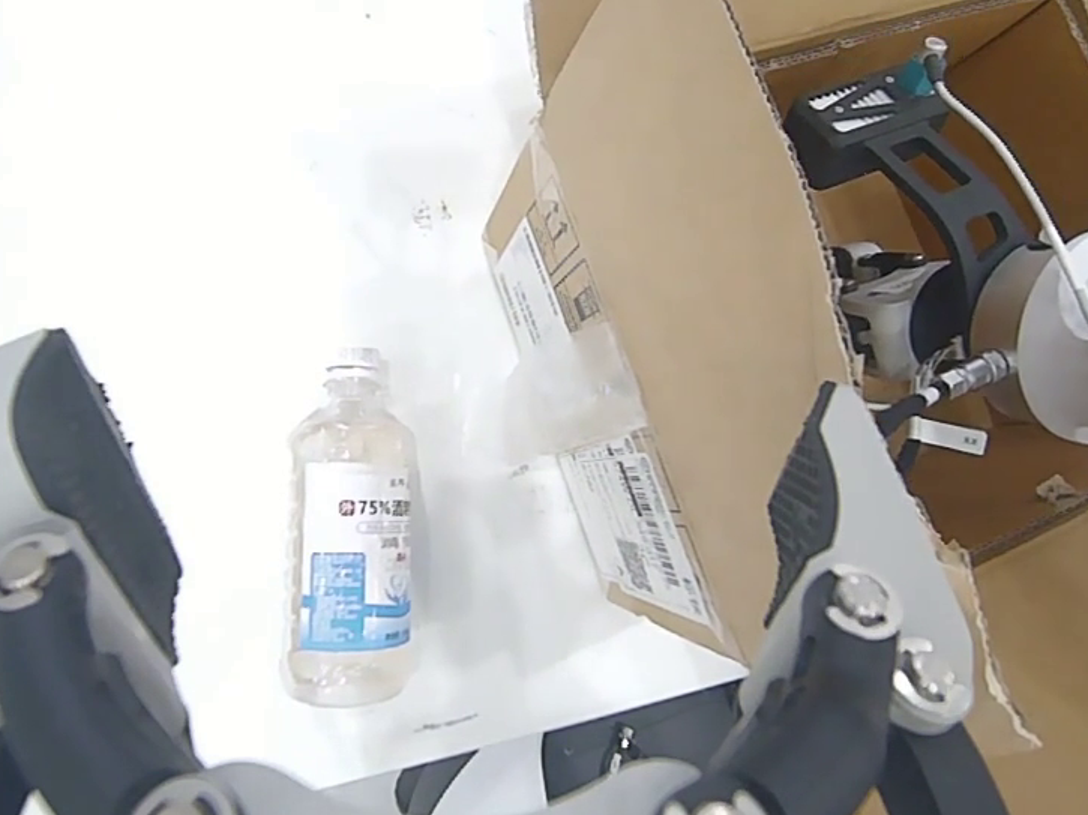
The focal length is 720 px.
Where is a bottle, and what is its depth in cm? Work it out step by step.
Pixel: (353, 455)
Opposite edges: (348, 704), (351, 349)
Apparent span = sqrt((351 - 348)^2 + (704 - 349)^2) = 355 px
Physical span ≈ 18.8 cm
Distance from the camera = focal length * physical span / apparent span = 720 * 18.8 / 355 = 38.1 cm
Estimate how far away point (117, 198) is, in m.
0.42
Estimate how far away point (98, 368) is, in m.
0.41
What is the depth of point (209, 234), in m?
0.43
